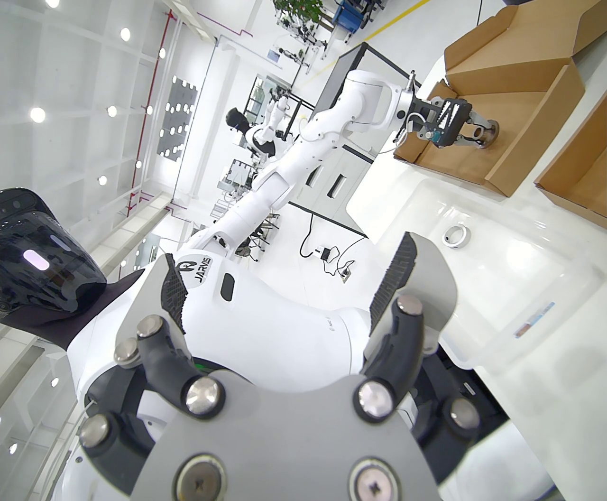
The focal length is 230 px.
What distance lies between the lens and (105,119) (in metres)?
4.552

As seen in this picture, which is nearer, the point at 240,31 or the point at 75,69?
the point at 75,69

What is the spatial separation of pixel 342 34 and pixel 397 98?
5.210 m

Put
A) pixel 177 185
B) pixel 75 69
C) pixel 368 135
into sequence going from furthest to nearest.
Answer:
1. pixel 177 185
2. pixel 75 69
3. pixel 368 135

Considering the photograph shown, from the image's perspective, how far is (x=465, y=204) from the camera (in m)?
0.448

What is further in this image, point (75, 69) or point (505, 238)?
point (75, 69)

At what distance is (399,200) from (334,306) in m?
1.535

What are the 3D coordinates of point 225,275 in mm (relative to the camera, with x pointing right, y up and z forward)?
(-116, -56, 412)

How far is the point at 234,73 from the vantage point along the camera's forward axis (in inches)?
201.73

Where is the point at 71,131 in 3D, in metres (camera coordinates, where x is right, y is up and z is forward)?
(-3.936, 2.074, 3.942)

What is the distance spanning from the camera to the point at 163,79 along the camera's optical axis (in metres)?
5.239

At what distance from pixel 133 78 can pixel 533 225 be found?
681.9cm

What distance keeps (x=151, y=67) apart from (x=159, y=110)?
93.9cm

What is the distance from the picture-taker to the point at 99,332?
0.318 m

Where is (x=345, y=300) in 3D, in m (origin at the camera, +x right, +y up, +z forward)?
(0.459, -0.465, 1.881)

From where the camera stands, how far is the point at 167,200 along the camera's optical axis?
618.5 cm

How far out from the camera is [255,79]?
16.892 feet

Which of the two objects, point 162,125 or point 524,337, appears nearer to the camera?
point 524,337

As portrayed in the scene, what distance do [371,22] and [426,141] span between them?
14.894ft

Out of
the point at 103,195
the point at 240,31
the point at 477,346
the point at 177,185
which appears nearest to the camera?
the point at 477,346

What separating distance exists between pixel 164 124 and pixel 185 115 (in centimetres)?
57.8

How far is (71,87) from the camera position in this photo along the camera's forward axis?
11.798 feet

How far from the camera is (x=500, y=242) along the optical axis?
14.30 inches
